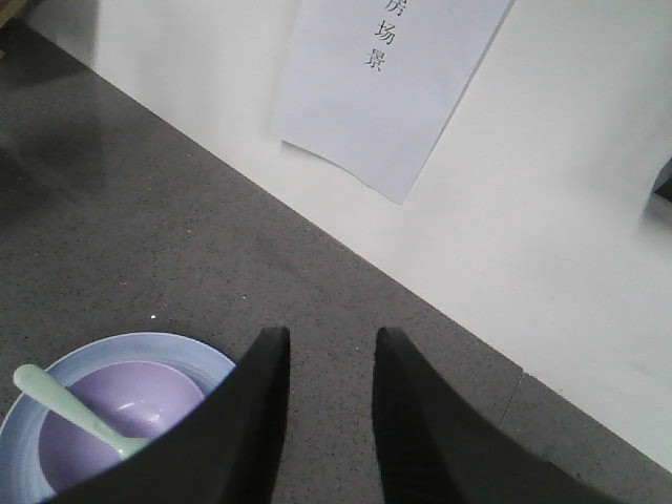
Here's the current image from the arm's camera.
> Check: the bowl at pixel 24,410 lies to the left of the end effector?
Yes
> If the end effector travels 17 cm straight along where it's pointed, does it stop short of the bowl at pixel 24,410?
Yes
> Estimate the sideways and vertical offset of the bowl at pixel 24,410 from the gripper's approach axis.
Left 26.3 cm and down 22.5 cm
